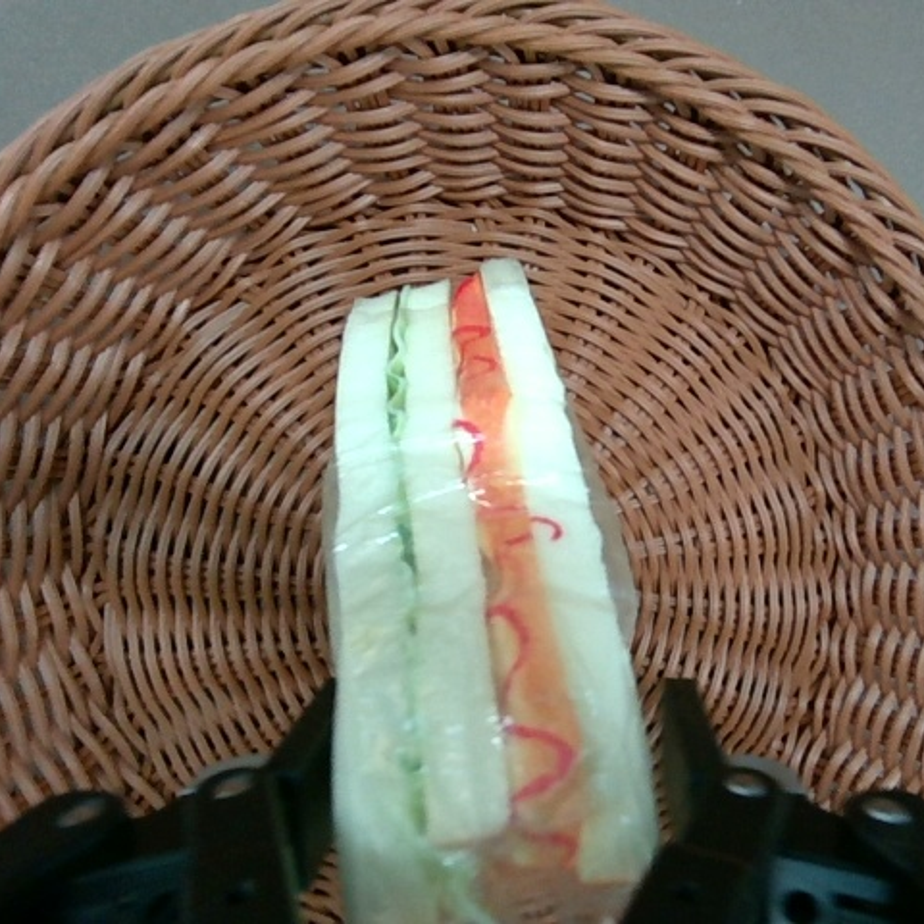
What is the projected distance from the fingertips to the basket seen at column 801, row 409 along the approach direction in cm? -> 7.1 cm
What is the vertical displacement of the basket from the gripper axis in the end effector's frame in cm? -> 6.0 cm up
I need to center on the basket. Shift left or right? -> right
